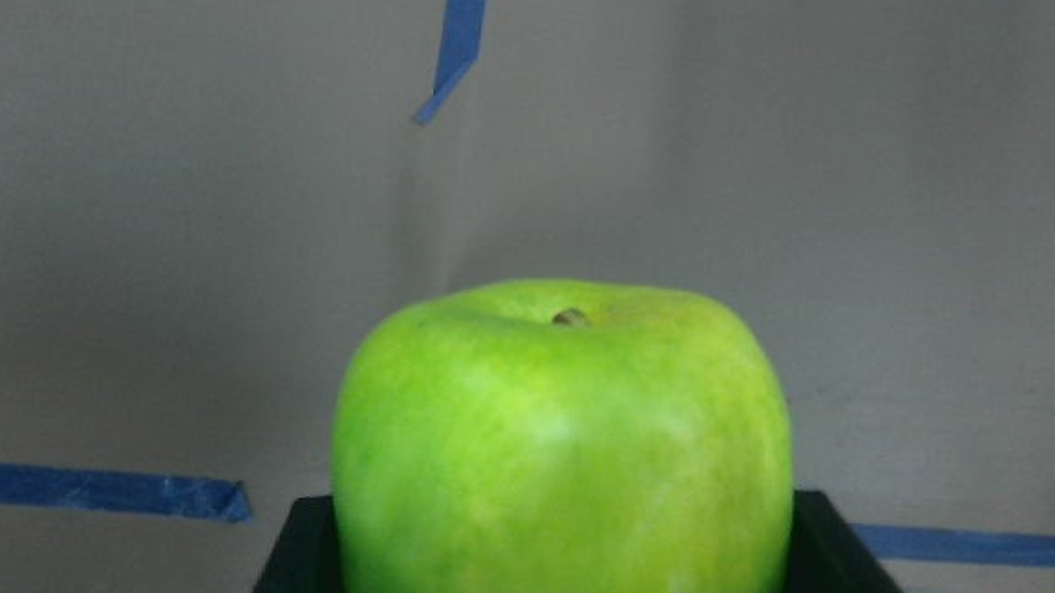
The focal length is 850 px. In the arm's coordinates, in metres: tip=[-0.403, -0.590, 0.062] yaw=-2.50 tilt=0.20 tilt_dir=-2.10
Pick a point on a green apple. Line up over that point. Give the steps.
Green apple: pixel (562, 462)
Where the gripper would land: (555, 523)
Offset right in the image: about -0.006 m
Offset up in the image: about 0.022 m
Image right, in the arm's axes = (cos(yaw), sin(yaw)) = (cos(-2.50), sin(-2.50)) = (-0.801, -0.598)
Image up, in the arm's axes = (-sin(yaw), cos(yaw)) = (0.598, -0.801)
Move = offset right * image right + offset up * image up = -0.006 * (-0.801, -0.598) + 0.022 * (0.598, -0.801) = (0.018, -0.014) m
Goal = tip + move = (-0.403, -0.590) + (0.018, -0.014) = (-0.385, -0.604) m
Distance to move = sqrt(0.018^2 + (-0.014)^2) = 0.023 m
Lined up to begin with (within 0.02 m)? 0.023 >= 0.02, so no
